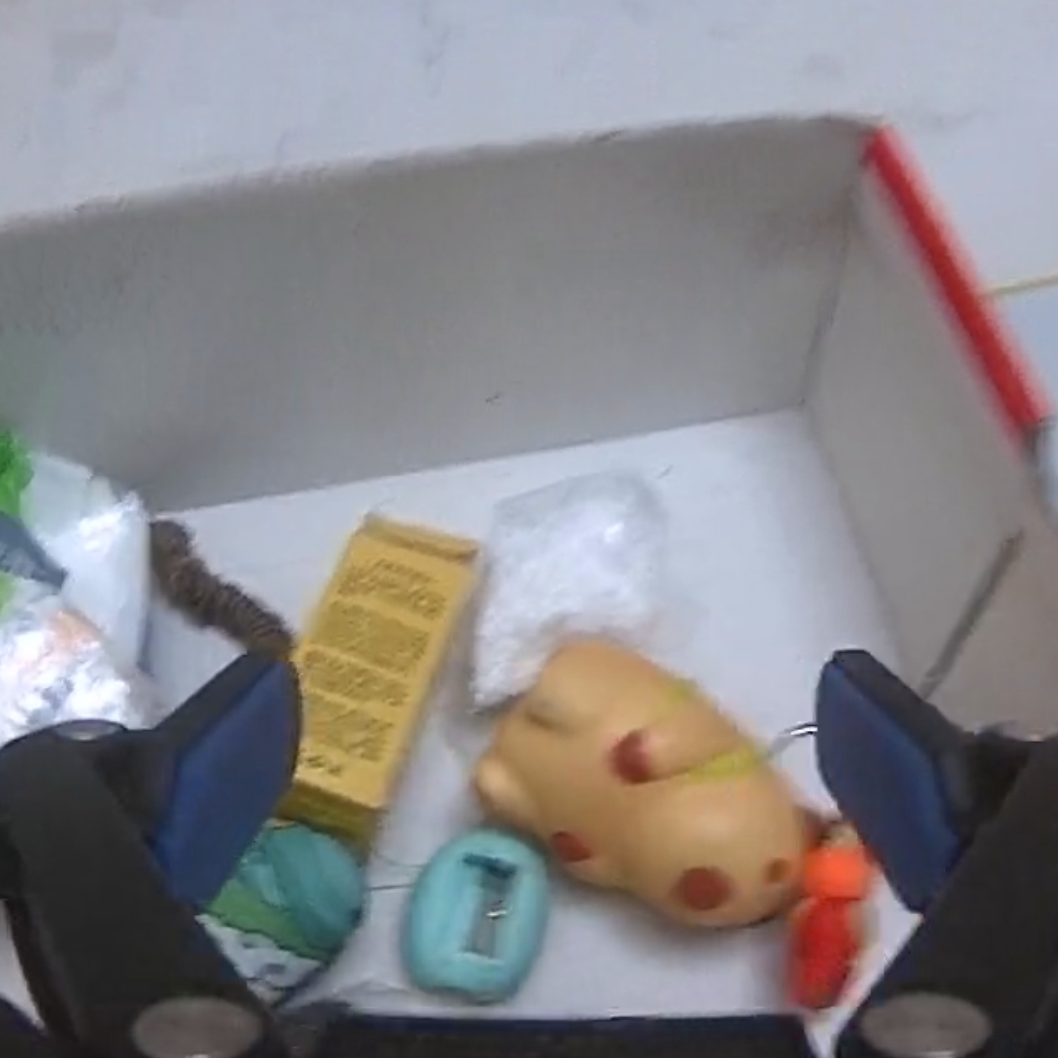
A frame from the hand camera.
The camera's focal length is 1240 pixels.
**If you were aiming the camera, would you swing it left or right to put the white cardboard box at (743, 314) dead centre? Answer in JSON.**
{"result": "right"}

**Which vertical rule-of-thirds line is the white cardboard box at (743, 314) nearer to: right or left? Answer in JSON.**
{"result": "right"}

